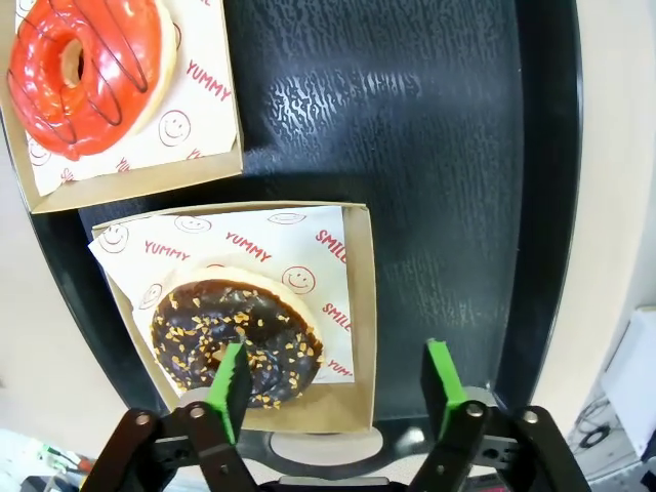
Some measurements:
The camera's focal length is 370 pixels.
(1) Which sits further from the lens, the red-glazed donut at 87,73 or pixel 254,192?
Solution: Pixel 254,192 is more distant.
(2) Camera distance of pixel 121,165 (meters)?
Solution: It's 0.159 meters away.
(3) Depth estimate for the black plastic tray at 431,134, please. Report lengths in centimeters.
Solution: Close to 16.0 centimeters.
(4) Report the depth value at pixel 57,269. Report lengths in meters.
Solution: It's about 0.182 meters away.
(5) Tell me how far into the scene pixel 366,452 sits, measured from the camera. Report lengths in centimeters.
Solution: Looks like 25.0 centimeters.
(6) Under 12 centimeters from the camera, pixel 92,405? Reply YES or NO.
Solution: NO
